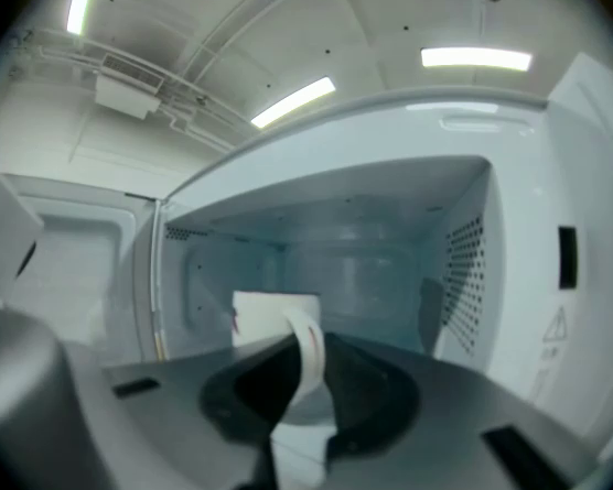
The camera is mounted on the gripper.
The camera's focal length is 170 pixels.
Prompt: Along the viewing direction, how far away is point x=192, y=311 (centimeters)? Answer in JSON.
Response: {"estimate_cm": 20.3}

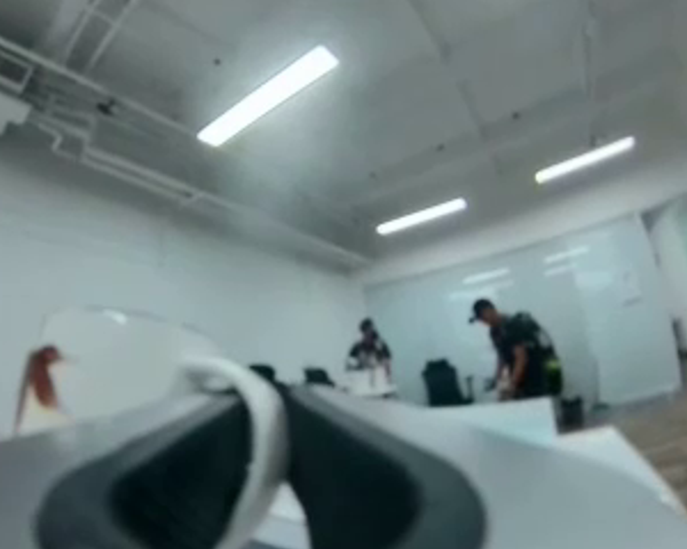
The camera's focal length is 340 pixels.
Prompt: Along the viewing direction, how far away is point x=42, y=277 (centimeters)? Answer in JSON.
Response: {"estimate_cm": 222.4}

